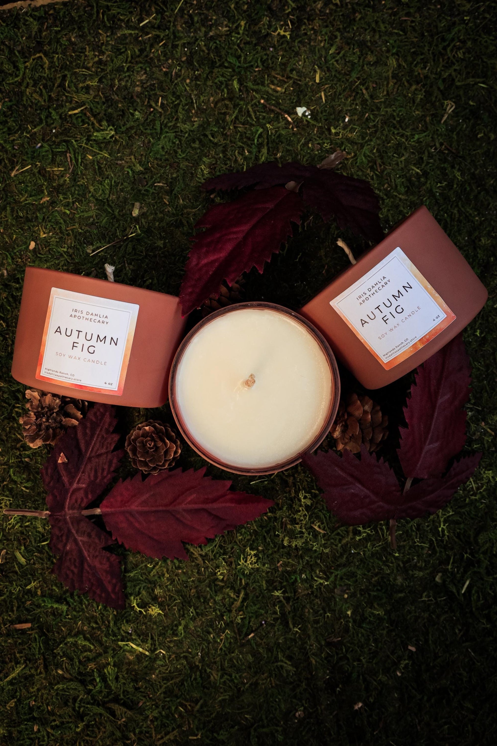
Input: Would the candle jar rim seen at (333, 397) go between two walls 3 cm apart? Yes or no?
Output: No.
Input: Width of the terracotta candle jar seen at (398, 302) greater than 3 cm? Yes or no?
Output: Yes.
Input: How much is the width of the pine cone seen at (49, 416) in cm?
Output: Around 2.6 cm.
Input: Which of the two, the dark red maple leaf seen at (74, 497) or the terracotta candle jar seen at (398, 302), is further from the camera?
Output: The dark red maple leaf.
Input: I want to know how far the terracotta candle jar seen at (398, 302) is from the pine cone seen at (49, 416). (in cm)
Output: Around 17.3 cm.
